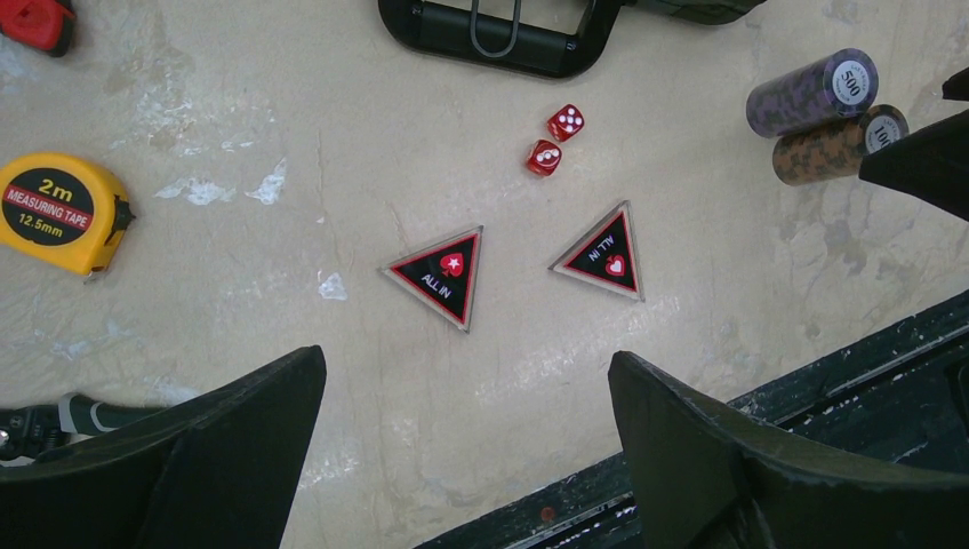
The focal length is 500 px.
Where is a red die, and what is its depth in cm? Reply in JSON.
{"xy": [567, 122], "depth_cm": 31.0}
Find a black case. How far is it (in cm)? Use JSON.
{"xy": [429, 25], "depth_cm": 28.4}
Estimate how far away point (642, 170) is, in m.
0.341
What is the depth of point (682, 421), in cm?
9.3
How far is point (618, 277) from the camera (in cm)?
33.5
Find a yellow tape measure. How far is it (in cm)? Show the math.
Location: (69, 216)
Edges: (42, 258), (80, 159)
Span in pixels = √((80 − 42)² + (258 − 159)²) = 106 px
Real span ≈ 5.5 cm
Depth = focal length × real span / span in pixels = 500 × 5.5 / 106 = 25.9 cm
